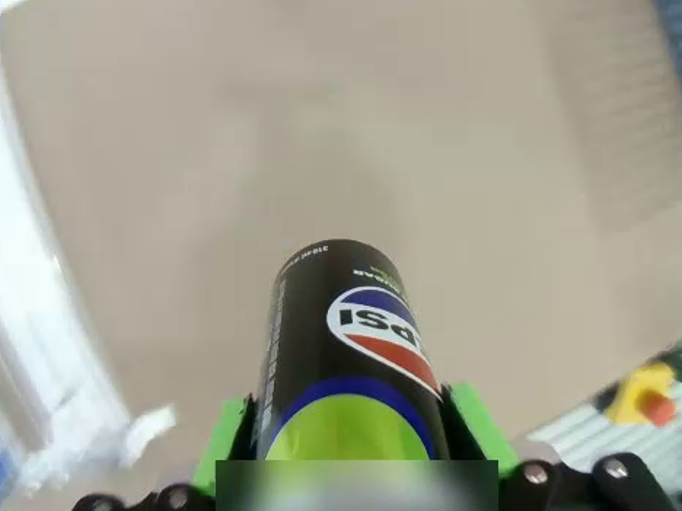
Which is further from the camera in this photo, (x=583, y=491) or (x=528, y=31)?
(x=528, y=31)

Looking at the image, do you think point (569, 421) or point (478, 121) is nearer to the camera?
point (478, 121)

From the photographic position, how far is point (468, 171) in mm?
400

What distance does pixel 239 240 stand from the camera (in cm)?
38.4

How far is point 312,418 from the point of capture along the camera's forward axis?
0.11 metres

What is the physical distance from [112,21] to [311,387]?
346 mm

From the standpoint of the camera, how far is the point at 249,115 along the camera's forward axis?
0.37m

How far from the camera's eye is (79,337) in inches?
14.67

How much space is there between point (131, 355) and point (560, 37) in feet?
1.43

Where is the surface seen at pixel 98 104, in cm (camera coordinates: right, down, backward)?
(-18.0, -11.3, -35.2)

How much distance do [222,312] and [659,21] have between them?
0.47 metres

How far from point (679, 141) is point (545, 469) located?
18.01 inches

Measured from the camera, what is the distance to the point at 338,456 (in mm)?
99

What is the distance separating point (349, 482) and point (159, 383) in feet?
1.12

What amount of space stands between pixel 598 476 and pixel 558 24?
0.40 m

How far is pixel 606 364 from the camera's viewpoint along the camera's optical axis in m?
0.45

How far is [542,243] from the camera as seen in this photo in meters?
0.42

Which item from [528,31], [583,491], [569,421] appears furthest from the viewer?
[569,421]

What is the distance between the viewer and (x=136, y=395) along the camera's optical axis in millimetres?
391

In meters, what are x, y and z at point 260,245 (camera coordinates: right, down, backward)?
(-0.060, -0.008, -0.387)

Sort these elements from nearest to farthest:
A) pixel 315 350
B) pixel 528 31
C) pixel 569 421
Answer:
pixel 315 350 → pixel 528 31 → pixel 569 421

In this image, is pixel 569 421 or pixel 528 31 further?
pixel 569 421

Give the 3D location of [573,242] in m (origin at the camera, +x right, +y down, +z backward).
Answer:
(0.200, -0.012, -0.424)
